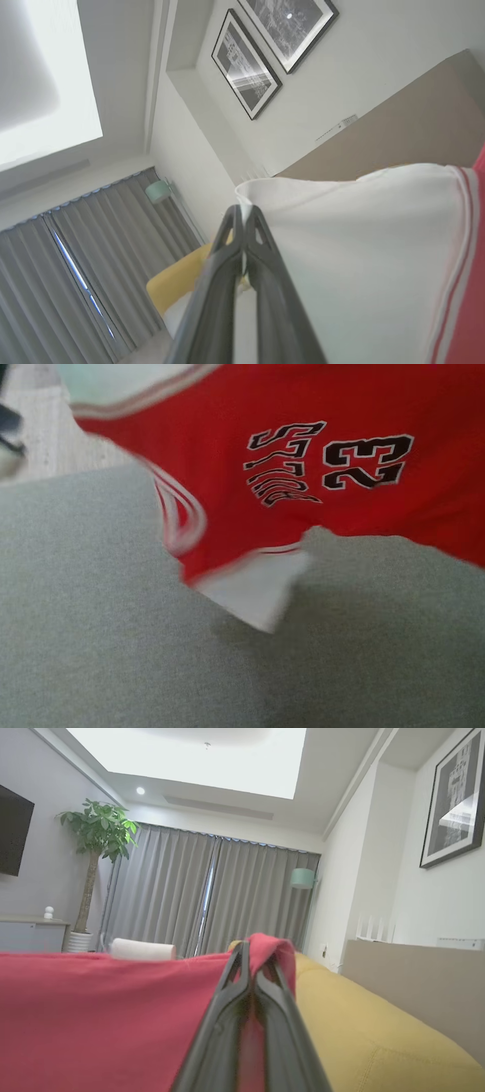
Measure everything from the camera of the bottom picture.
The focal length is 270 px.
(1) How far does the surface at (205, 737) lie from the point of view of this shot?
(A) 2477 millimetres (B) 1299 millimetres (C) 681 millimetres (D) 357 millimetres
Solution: A
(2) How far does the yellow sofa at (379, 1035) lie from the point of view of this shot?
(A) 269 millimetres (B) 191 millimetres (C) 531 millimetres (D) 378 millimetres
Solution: C
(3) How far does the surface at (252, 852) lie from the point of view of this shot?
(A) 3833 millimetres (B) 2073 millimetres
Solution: A
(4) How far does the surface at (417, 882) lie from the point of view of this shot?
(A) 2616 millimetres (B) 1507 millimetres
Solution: B
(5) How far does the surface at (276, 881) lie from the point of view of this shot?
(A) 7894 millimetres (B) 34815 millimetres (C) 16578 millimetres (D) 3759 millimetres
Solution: D
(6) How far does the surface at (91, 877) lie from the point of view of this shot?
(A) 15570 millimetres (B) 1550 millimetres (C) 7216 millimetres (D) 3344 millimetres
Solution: D
